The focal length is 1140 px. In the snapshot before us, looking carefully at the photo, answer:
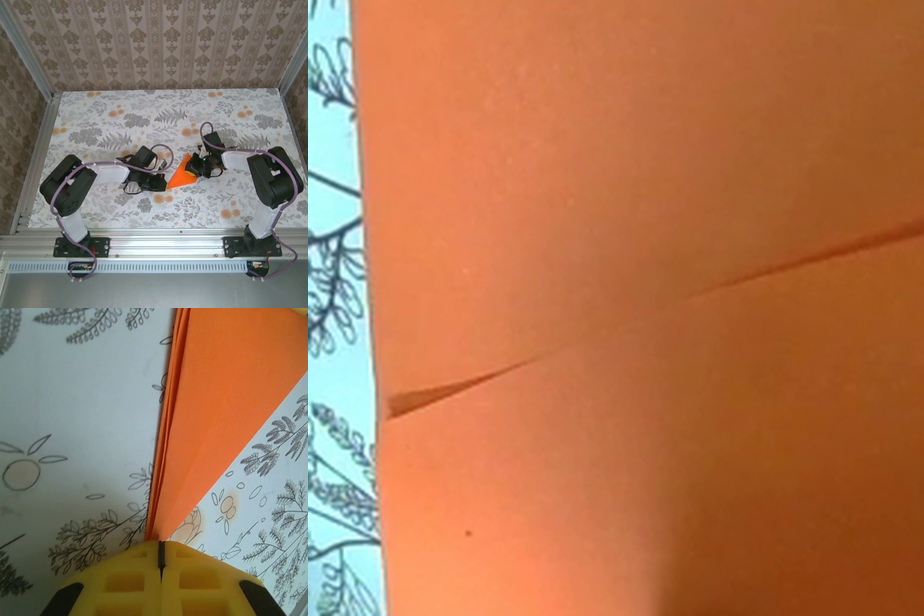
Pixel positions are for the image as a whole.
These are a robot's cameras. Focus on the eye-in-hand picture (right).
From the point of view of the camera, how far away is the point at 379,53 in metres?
0.081

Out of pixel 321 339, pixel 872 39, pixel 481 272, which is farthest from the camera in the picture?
pixel 321 339

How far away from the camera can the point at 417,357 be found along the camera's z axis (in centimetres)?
9.4

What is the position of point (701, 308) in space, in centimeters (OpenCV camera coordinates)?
(0.5, 0.0, 7.1)

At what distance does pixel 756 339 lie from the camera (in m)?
0.069

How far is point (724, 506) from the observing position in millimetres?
78

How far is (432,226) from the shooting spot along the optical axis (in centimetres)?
8.5

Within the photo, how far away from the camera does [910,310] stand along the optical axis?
0.200 ft

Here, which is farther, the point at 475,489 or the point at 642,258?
the point at 475,489

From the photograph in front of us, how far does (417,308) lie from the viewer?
0.091 metres

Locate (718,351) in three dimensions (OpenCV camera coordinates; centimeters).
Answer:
(0.6, 0.3, 7.2)

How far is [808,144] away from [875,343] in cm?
1.2

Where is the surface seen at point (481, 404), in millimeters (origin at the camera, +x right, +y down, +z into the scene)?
(-11, 8, 92)

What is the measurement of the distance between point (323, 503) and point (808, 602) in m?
0.066

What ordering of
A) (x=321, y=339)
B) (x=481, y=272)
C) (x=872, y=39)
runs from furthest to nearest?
(x=321, y=339)
(x=481, y=272)
(x=872, y=39)

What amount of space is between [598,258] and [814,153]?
0.064ft

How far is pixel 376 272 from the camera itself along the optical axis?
0.307 ft

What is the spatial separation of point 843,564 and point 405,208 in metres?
0.041

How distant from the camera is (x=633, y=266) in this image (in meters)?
0.073

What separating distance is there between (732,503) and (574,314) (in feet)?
0.055

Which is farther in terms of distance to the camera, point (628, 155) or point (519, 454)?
point (519, 454)

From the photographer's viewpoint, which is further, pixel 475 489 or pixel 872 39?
pixel 475 489
